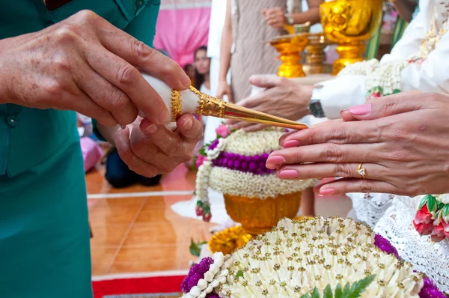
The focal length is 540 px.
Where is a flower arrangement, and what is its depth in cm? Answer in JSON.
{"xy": [241, 168], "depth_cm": 106.3}
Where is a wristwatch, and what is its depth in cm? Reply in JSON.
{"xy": [316, 103], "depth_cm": 98.9}
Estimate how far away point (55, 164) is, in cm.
80.4
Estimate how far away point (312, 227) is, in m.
0.667
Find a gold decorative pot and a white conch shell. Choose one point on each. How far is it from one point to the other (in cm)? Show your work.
Gold decorative pot: pixel (261, 210), depth ≈ 108.1 cm
White conch shell: pixel (167, 98), depth ≈ 63.8 cm
Gap in the image plane ≈ 23.1 cm
Depth gap = 108.1 - 63.8 = 44.3 cm
Straight-line distance = √(gap in the image plane² + depth gap²) = √(23.1² + 44.3²) = 50.0 cm
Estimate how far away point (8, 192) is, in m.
0.749
